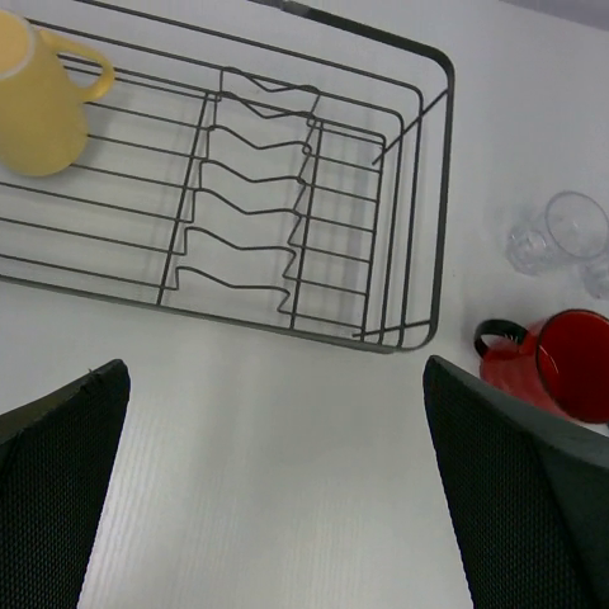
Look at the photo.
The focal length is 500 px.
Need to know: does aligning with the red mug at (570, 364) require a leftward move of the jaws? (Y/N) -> N
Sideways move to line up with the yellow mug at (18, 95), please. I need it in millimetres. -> Estimate: 167 mm to the left.
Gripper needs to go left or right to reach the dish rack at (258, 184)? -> Left, I think.
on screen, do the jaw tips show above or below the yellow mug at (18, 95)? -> In the picture, the jaw tips are below the yellow mug at (18, 95).
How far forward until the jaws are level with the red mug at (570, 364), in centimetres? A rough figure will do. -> Roughly 15 cm.
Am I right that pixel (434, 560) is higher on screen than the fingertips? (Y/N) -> N.
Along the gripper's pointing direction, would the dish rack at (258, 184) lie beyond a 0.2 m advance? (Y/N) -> Y
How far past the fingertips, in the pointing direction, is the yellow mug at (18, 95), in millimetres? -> 231 mm more.
